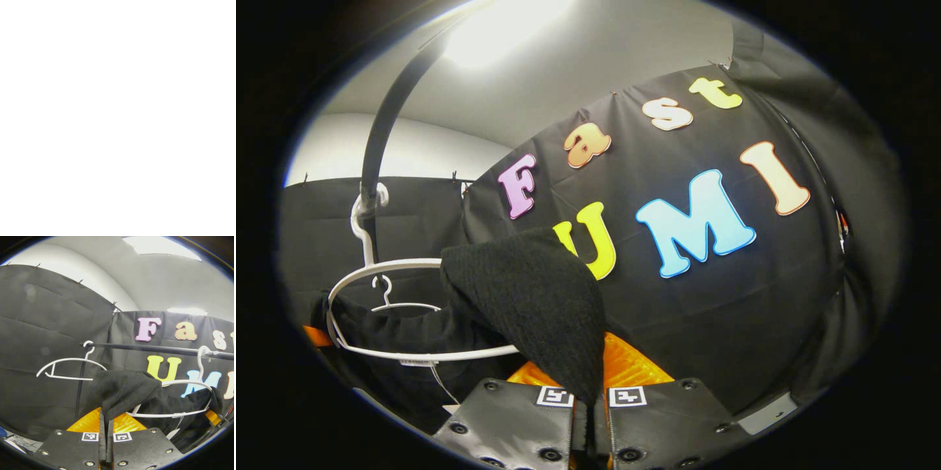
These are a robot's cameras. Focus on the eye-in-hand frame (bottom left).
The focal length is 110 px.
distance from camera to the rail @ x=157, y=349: 0.29m
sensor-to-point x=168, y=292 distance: 1.75m
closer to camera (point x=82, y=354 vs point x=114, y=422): point x=114, y=422
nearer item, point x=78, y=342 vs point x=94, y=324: point x=78, y=342
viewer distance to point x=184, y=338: 0.89m
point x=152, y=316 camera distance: 1.16m
